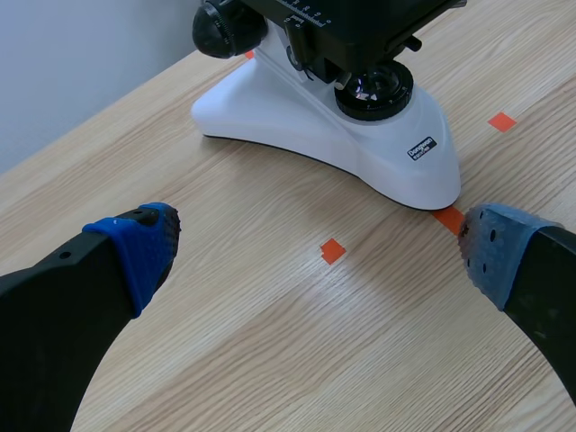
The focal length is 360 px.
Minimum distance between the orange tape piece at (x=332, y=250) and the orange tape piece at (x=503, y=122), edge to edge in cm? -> ~19.4 cm
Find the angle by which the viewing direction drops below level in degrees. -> ~57 deg
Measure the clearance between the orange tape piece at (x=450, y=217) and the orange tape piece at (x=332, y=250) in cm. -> ~8.5 cm
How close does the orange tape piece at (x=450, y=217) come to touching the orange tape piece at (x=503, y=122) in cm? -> ~10.0 cm
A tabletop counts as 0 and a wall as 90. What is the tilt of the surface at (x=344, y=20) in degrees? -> ~6 deg
